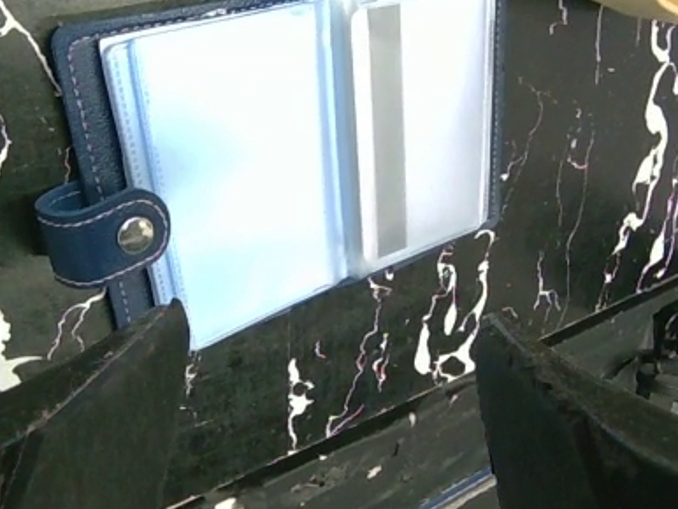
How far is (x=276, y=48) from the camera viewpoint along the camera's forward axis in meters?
0.191

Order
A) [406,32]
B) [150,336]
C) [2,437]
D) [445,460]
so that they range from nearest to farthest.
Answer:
[2,437] < [150,336] < [406,32] < [445,460]

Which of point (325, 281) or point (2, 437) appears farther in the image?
point (325, 281)

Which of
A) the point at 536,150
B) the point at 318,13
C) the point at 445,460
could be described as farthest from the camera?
the point at 445,460

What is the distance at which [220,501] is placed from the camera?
10.34 inches

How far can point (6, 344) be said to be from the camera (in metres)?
0.188

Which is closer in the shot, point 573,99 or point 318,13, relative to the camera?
point 318,13

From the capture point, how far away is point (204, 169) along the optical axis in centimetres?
19.0

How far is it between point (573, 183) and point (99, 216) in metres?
0.228

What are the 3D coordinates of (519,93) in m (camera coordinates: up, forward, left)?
(0.064, 0.273, -0.072)

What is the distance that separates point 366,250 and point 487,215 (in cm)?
6.2

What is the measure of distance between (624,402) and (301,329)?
16.7 cm

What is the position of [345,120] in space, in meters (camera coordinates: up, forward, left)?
(0.042, 0.214, -0.002)

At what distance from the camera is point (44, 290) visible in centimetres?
18.9

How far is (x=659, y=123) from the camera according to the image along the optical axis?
0.343 m

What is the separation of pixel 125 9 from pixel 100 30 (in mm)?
11

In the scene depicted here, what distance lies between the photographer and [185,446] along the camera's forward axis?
0.240 meters

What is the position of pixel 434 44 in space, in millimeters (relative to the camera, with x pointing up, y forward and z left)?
(69, 225, -31)

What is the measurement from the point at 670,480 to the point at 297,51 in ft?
0.524

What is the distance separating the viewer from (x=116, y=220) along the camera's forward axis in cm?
16.6

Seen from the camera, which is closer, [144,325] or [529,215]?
[144,325]

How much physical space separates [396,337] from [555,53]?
5.23 inches

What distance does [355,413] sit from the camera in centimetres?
28.7
